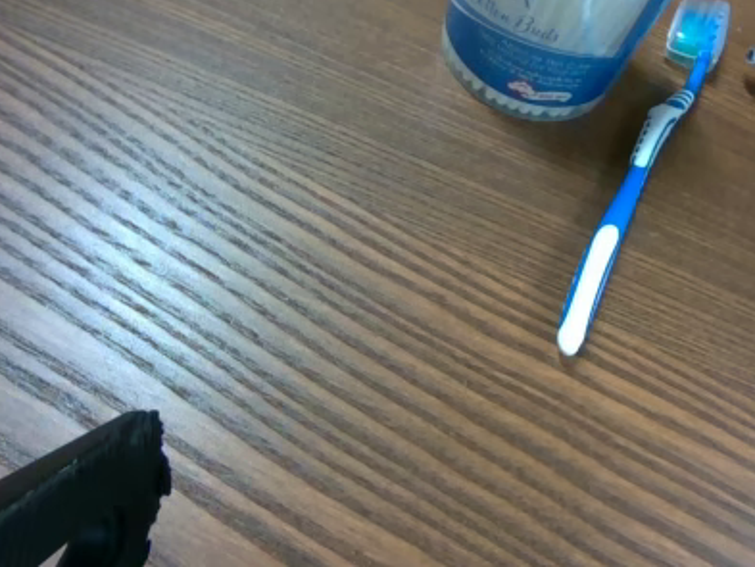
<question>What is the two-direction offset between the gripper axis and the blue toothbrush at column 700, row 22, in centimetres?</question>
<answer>Shift 10.5 centimetres right and 3.0 centimetres up.</answer>
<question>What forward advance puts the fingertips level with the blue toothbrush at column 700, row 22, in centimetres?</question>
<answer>Looks like 22.3 centimetres.</answer>
